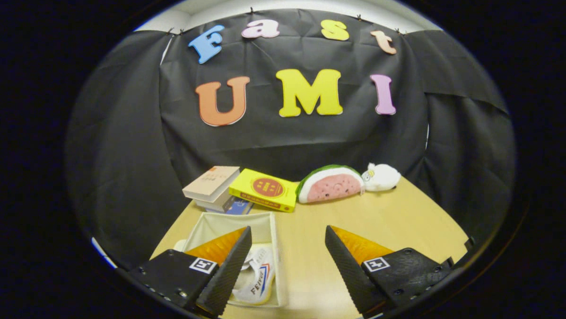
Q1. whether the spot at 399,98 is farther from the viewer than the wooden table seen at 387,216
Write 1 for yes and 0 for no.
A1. 1

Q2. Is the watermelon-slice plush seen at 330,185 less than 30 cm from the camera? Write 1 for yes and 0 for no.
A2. 0

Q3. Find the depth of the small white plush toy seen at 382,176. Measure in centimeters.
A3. about 55.8 cm

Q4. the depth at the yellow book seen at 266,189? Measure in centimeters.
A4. about 60.1 cm

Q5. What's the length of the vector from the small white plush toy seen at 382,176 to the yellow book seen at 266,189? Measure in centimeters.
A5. about 50.2 cm

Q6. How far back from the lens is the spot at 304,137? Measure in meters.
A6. about 0.806 m

